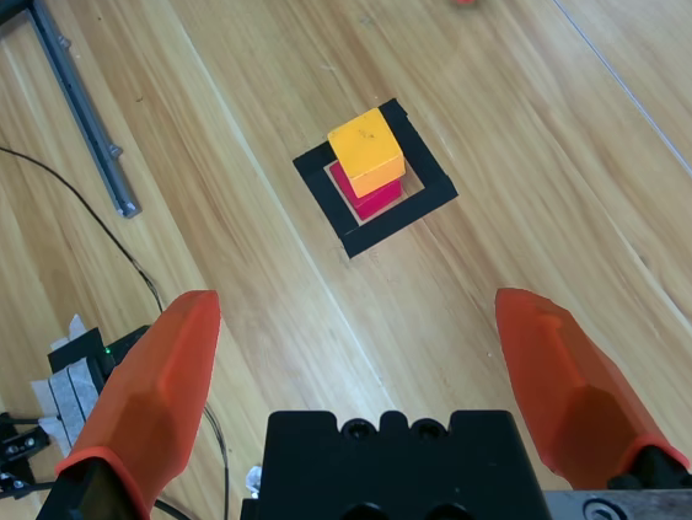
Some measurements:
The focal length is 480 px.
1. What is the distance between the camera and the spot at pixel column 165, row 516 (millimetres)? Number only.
387
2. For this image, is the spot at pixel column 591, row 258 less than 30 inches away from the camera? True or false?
True.
